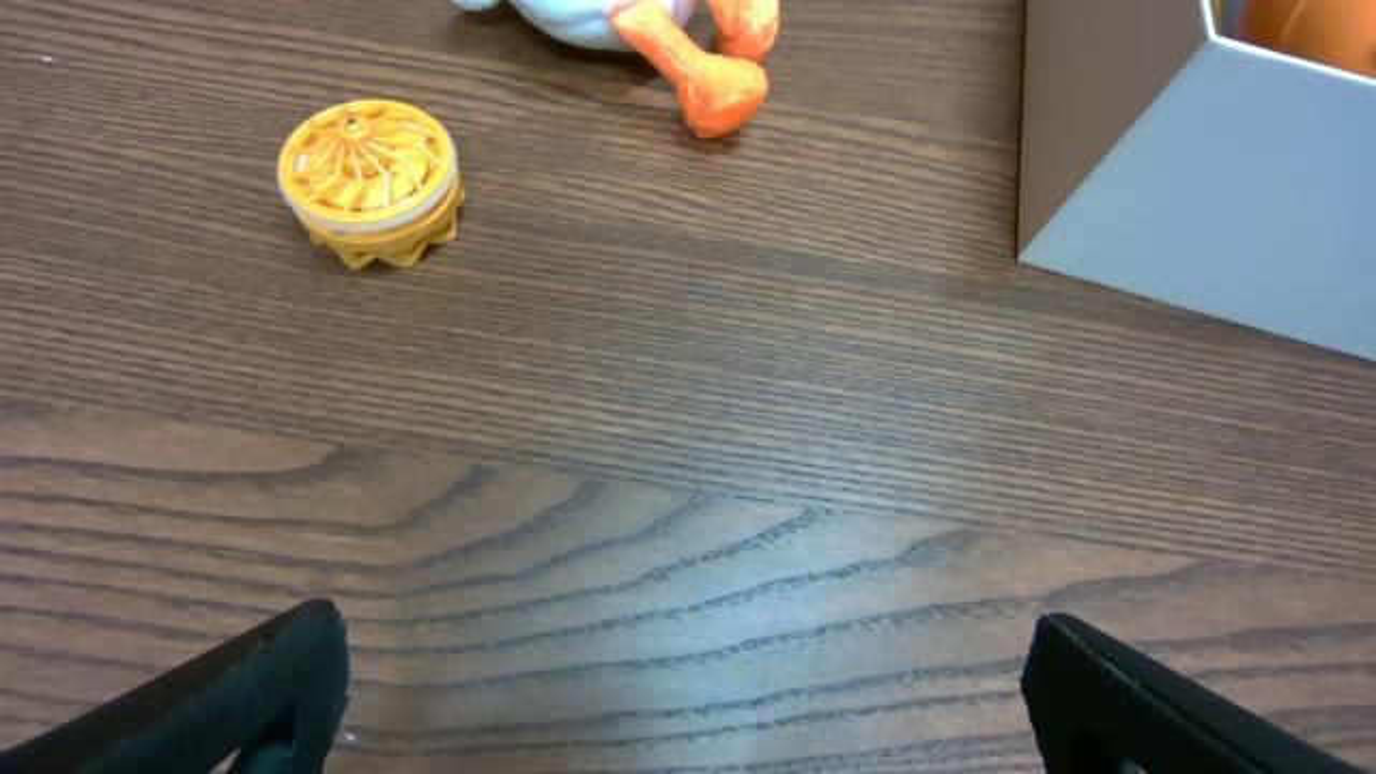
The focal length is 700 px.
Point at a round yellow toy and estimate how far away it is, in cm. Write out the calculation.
Position in the image: (370, 183)
Opposite edges: (280, 187), (461, 179)
Size in the image = √((461 − 280)² + (187 − 179)²) = 181 px
Real size ≈ 5.0 cm
Distance from the camera = focal length × real size / size in the image = 700 × 5.0 / 181 = 19.3 cm
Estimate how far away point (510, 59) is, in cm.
26.7
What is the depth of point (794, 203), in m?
0.251
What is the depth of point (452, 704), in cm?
16.8
